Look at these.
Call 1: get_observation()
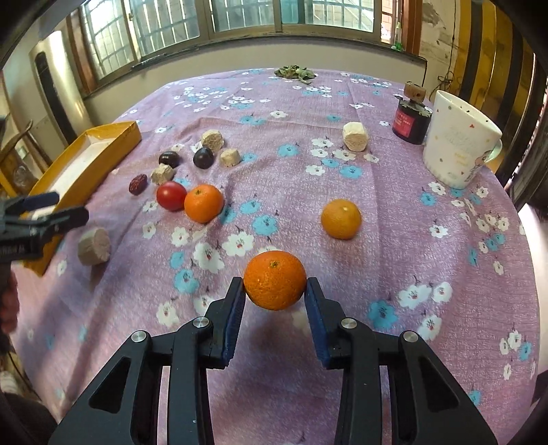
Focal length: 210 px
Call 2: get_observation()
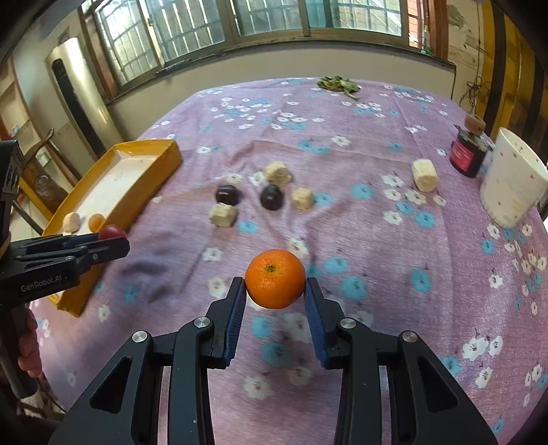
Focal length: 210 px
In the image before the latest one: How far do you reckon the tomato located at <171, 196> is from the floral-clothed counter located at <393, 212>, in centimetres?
21.2 centimeters
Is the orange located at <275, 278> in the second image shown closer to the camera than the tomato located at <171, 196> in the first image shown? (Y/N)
Y
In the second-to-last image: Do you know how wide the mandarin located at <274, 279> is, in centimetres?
3.3 centimeters
